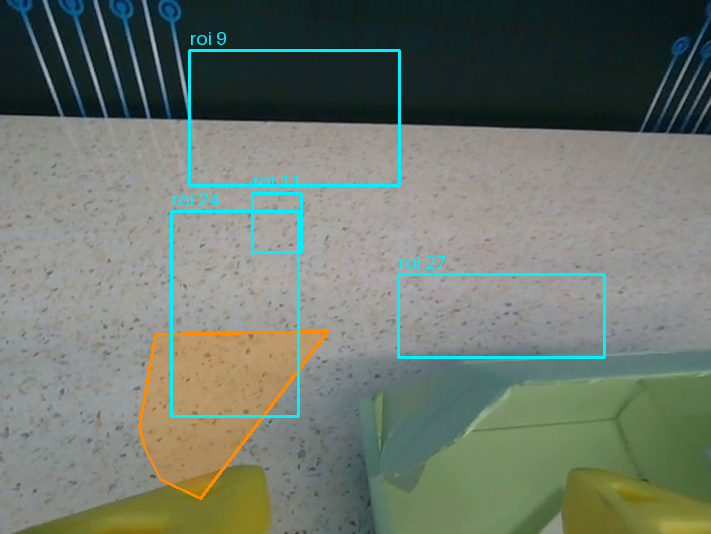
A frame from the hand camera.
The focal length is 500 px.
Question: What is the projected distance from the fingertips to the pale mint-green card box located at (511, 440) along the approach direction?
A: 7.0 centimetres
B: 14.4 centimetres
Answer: B

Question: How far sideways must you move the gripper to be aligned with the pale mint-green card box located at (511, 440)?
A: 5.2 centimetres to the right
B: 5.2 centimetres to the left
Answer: A

